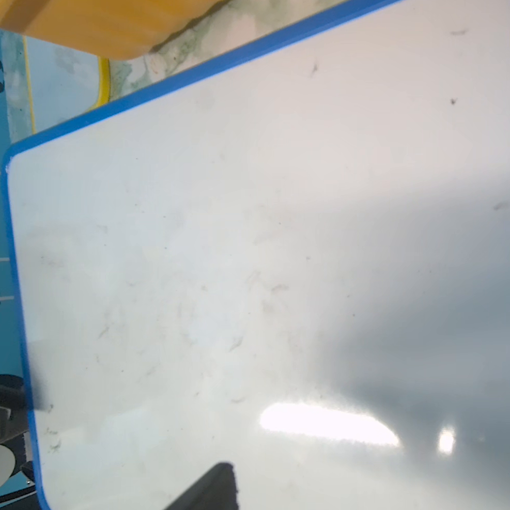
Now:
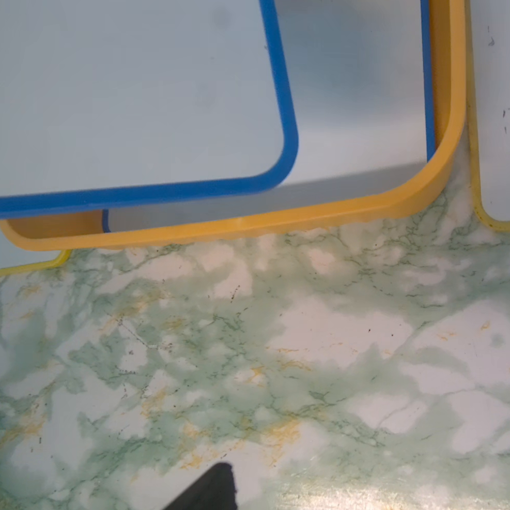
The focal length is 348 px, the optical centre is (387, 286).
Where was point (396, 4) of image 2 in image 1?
out of view
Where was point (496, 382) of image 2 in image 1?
out of view
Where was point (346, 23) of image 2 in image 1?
out of view
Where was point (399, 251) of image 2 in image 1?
out of view
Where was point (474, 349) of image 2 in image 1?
out of view
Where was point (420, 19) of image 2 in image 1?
out of view
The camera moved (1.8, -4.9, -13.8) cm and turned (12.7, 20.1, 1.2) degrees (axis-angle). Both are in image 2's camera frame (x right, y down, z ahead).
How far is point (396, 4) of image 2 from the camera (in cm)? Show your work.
In image 1: out of view, so can't triangulate
Depth ~ 26.6 cm
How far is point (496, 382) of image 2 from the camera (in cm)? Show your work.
In image 1: out of view, so can't triangulate
Depth ~ 22.6 cm
